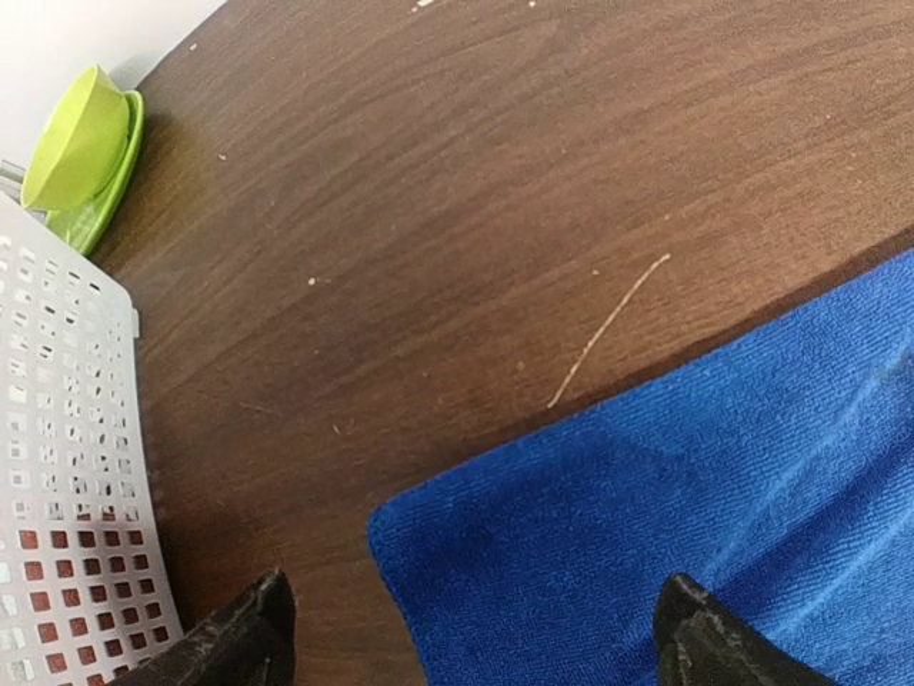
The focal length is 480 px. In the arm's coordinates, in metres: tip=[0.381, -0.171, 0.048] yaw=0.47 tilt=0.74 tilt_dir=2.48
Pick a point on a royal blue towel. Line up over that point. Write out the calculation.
Royal blue towel: at (753, 470)
Where the gripper would land: (517, 575)
Error right in the picture ≈ 0.063 m
Error up in the picture ≈ 0.026 m
Picture right, in the arm's axes = (cos(yaw), sin(yaw)) = (cos(0.47), sin(0.47)) = (0.892, 0.453)
Picture up, in the arm's axes = (-sin(yaw), cos(yaw)) = (-0.453, 0.892)
Move = error right · picture right + error up · picture up = 0.063 · (0.892, 0.453) + 0.026 · (-0.453, 0.892) = (0.044, 0.052) m
Goal = tip + move = (0.381, -0.171) + (0.044, 0.052) = (0.425, -0.119) m
Length of the move = √(0.044² + 0.052²) = 0.068 m
Lined up already (within 0.02 m)? 0.068 ≥ 0.02, so no
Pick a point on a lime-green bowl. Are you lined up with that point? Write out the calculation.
Lime-green bowl: at (80, 149)
Where the gripper would land: (517, 575)
Error right in the picture ≈ -0.259 m
Error up in the picture ≈ 0.206 m
Picture right, in the arm's axes = (cos(yaw), sin(yaw)) = (cos(0.47), sin(0.47)) = (0.892, 0.453)
Picture up, in the arm's axes = (-sin(yaw), cos(yaw)) = (-0.453, 0.892)
Move = error right · picture right + error up · picture up = -0.259 · (0.892, 0.453) + 0.206 · (-0.453, 0.892) = (-0.324, 0.066) m
Goal = tip + move = (0.381, -0.171) + (-0.324, 0.066) = (0.057, -0.105) m
Length of the move = √((-0.324)² + 0.066²) = 0.331 m
Lined up (within 0.02 m)? 0.331 ≥ 0.02, so no
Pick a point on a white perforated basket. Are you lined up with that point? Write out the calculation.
White perforated basket: at (87, 608)
Where the gripper would land: (517, 575)
Error right in the picture ≈ -0.139 m
Error up in the picture ≈ -0.031 m
Picture right, in the arm's axes = (cos(yaw), sin(yaw)) = (cos(0.47), sin(0.47)) = (0.892, 0.453)
Picture up, in the arm's axes = (-sin(yaw), cos(yaw)) = (-0.453, 0.892)
Move = error right · picture right + error up · picture up = -0.139 · (0.892, 0.453) + (-0.031) · (-0.453, 0.892) = (-0.110, -0.091) m
Goal = tip + move = (0.381, -0.171) + (-0.110, -0.091) = (0.271, -0.262) m
Length of the move = √((-0.110)² + (-0.091)²) = 0.143 m
Lined up (within 0.02 m)? 0.143 ≥ 0.02, so no
